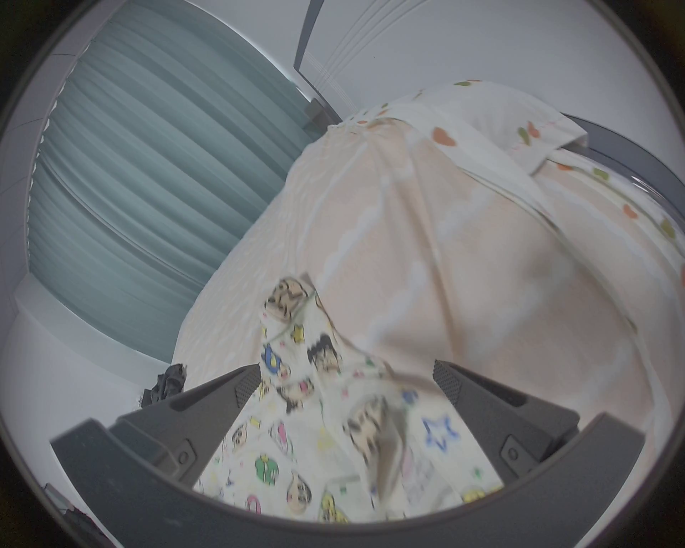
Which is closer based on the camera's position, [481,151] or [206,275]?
[481,151]

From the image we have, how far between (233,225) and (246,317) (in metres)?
1.18

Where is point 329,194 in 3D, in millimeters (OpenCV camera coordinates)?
(-14, -92, 205)

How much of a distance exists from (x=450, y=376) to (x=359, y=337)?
0.301 feet

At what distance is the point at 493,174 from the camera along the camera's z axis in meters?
0.10

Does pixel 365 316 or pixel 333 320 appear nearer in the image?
pixel 365 316

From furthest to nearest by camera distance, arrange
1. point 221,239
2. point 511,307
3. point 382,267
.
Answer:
point 221,239 > point 382,267 > point 511,307

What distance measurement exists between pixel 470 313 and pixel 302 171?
428 mm

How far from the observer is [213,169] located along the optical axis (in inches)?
39.82

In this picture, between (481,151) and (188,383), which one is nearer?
(481,151)

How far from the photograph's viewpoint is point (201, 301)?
39.79 inches

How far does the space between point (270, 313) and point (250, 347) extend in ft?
0.55

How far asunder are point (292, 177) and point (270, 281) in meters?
0.32

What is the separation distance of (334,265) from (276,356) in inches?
5.56

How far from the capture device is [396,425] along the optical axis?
11.0 cm

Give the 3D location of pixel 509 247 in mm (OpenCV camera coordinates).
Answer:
(109, -17, 94)

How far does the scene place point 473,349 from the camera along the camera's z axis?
0.10 meters

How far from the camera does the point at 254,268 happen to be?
1.799 feet

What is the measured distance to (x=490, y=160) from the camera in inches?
4.05

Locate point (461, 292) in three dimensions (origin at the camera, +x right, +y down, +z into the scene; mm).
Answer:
(78, 12, 108)

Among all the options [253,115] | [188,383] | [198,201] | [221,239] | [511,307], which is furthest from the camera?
[221,239]

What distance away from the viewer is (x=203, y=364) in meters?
0.47

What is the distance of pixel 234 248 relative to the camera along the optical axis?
3.438 ft
